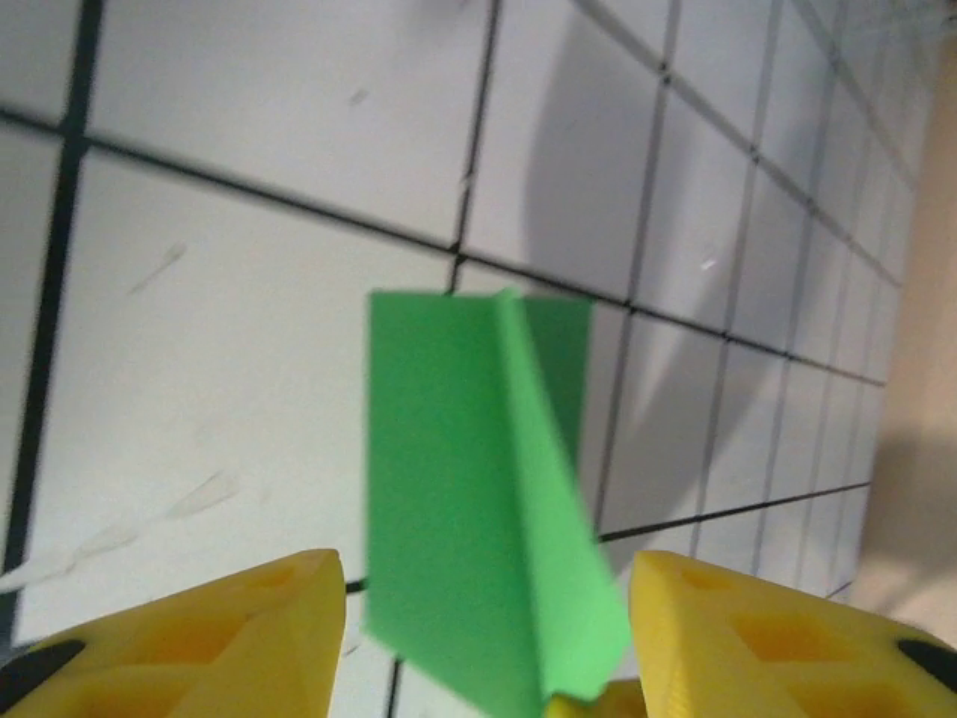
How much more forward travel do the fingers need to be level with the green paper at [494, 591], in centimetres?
8.3

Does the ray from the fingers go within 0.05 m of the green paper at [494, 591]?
No.

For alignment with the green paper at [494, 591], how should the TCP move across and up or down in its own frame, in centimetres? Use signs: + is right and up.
0.5, -9.3

